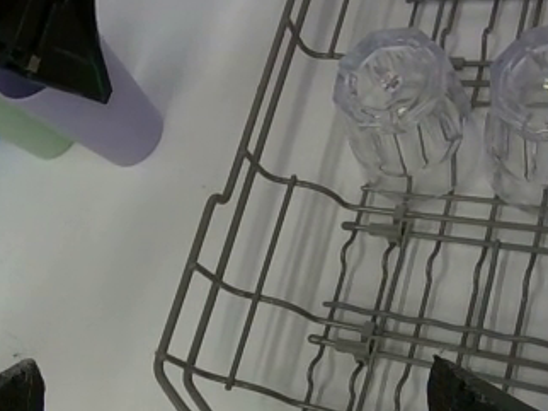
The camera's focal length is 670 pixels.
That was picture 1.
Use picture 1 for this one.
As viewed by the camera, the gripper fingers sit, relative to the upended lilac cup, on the right.
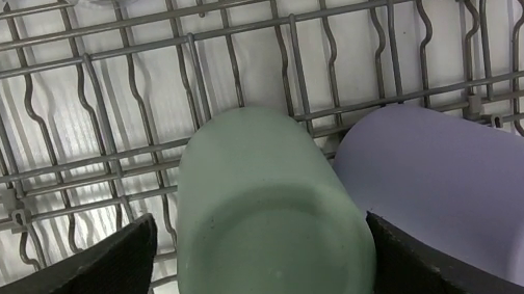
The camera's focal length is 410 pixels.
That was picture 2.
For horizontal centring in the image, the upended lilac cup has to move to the left.
